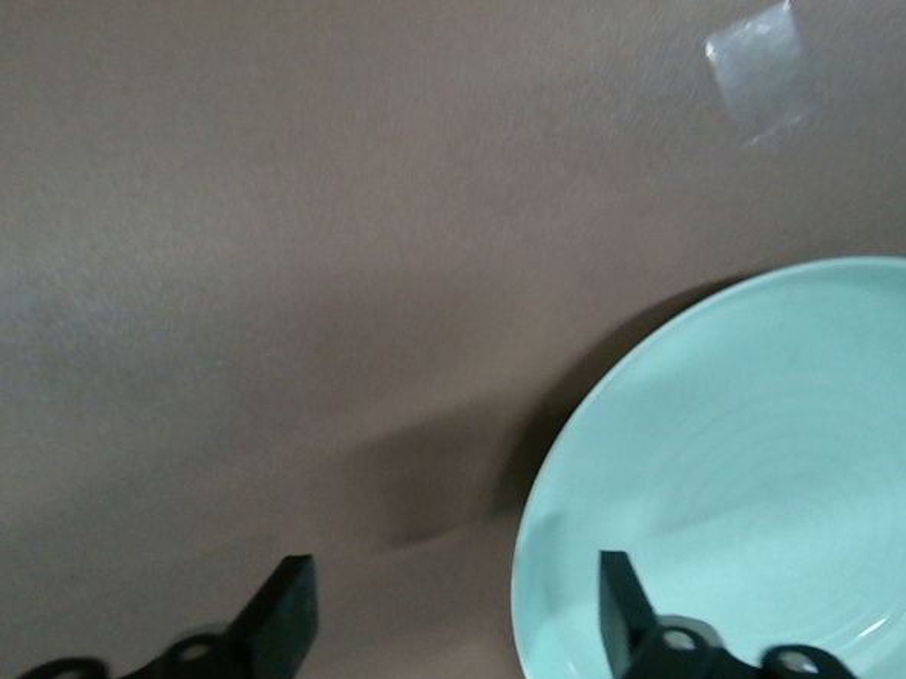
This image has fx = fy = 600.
wrist-cam gripper alignment to the pale green plate at (777, 454) ... right 0.10 m and up 0.03 m
viewer distance to the pale green plate at (777, 454) ... 0.18 m
